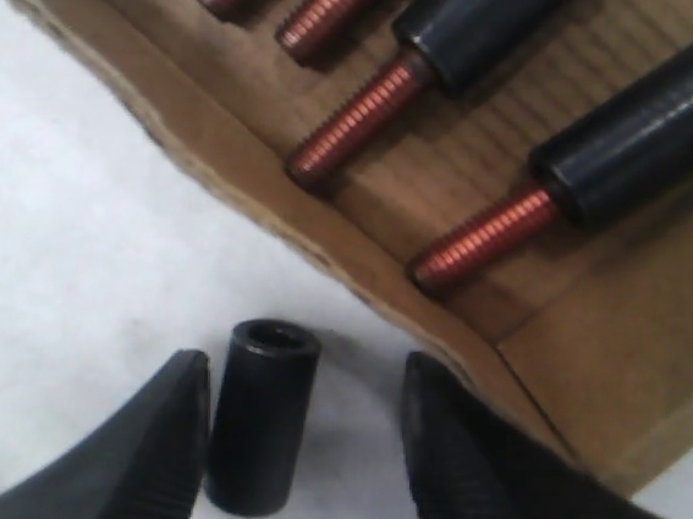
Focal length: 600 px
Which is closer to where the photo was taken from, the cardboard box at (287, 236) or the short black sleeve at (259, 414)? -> the cardboard box
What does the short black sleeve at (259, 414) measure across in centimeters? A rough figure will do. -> 2 cm
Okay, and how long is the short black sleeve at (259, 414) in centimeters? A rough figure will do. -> 4 cm
